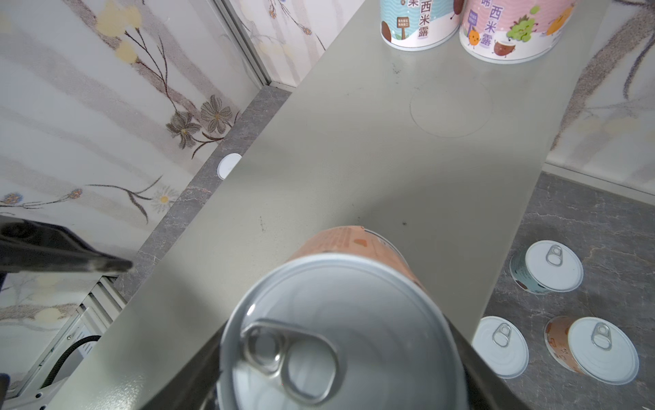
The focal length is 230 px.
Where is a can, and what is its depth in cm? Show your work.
Location: (587, 345)
Edges: (583, 374), (602, 319)
Span in the image = √((602 − 583)² + (374 − 319)²) = 58 px
Actual span ≈ 7.7 cm
Depth = focal length × actual span ÷ span in the image = 230 × 7.7 ÷ 58 = 30.5 cm
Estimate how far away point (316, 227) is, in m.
0.169
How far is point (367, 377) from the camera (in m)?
0.067
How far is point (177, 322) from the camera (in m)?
0.164
